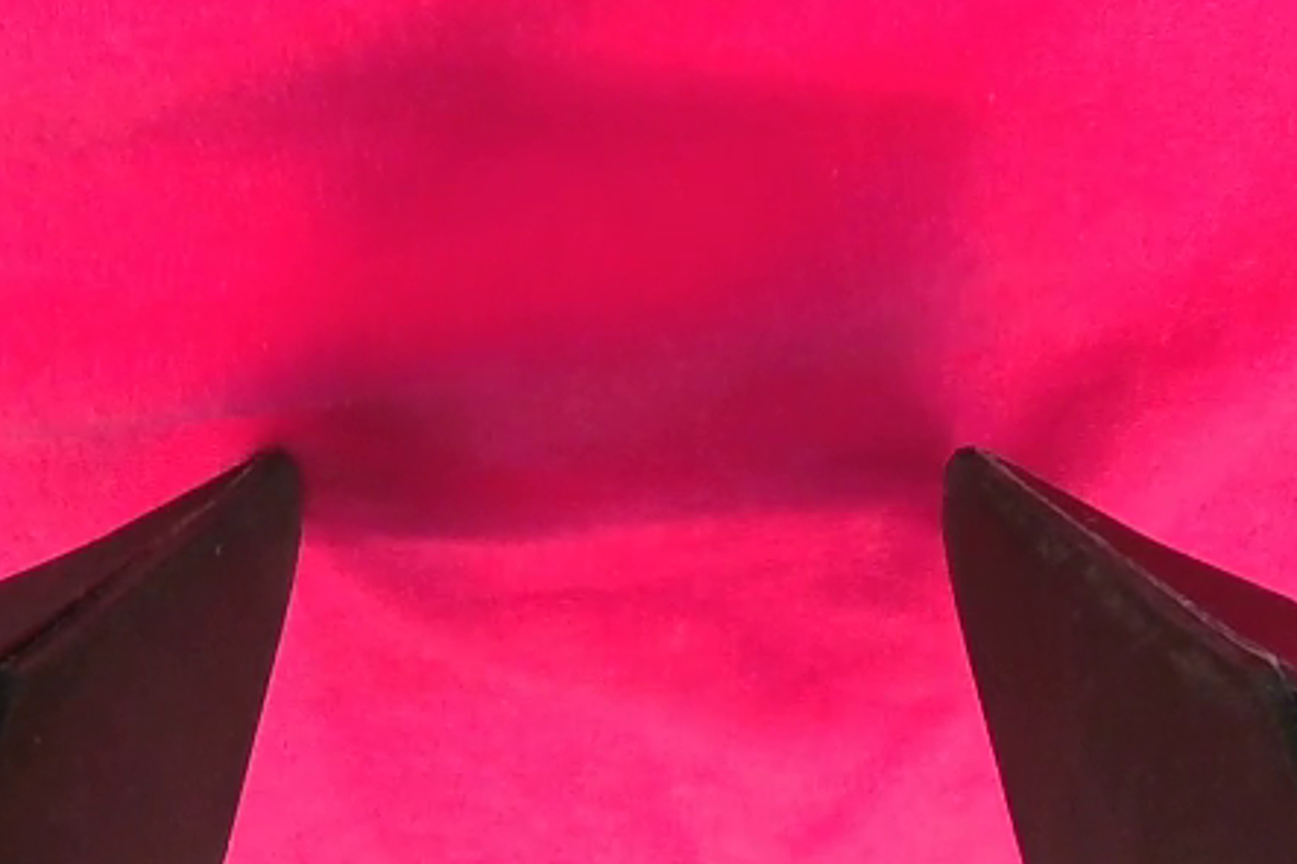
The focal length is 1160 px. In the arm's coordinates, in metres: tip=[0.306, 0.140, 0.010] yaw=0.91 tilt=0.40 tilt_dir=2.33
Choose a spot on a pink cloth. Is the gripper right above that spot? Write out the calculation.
Pink cloth: pixel (619, 89)
Going straight down, the gripper lands at: (615, 481)
Error right in the picture ≈ 0.001 m
Error up in the picture ≈ 0.053 m
Picture right, in the arm's axes = (cos(yaw), sin(yaw)) = (cos(0.91), sin(0.91)) = (0.614, 0.790)
Picture up, in the arm's axes = (-sin(yaw), cos(yaw)) = (-0.790, 0.614)
Move = error right · picture right + error up · picture up = 0.001 · (0.614, 0.790) + 0.053 · (-0.790, 0.614) = (-0.041, 0.033) m
New position = tip + move = (0.306, 0.140) + (-0.041, 0.033) = (0.265, 0.173) m
Distance to move = √((-0.041)² + 0.033²) = 0.053 m
Lined up (within 0.02 m)? 0.053 ≥ 0.02, so no
